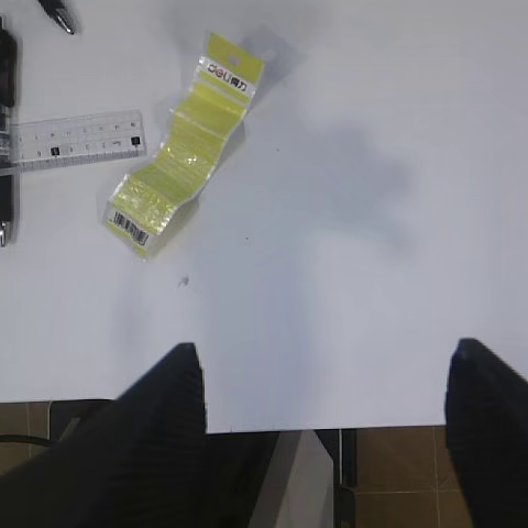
If I wanted my jaws lined up with the waste paper at <187, 149>, how far would I slide sideways?
Answer: Left: 8.0 cm.
From the wrist camera, does the ruler at <62, 136> show up left or right of the gripper?
Answer: Left.
depth of the waste paper at <187, 149>
Answer: Around 34.2 cm.
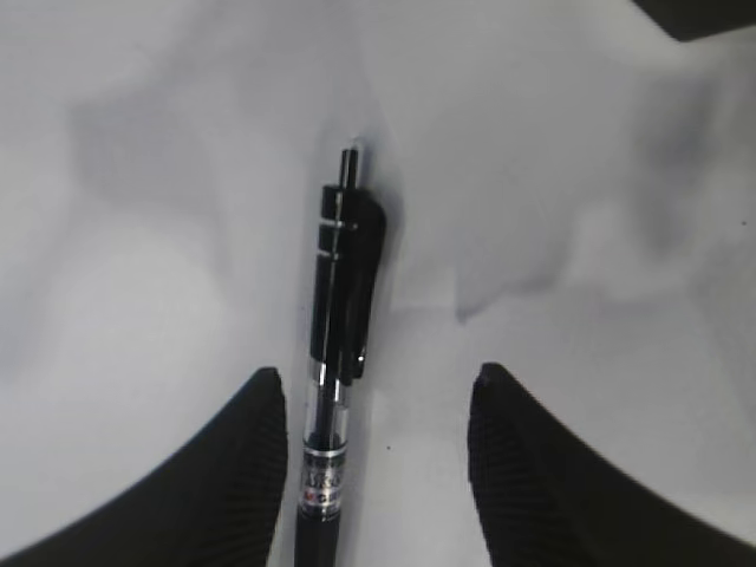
If I wanted my jaws lined up with the pen at <337, 295>, how far would I slide sideways?
Answer: Left: 0.8 cm.
depth of the pen at <337, 295>
Answer: Around 13.6 cm.
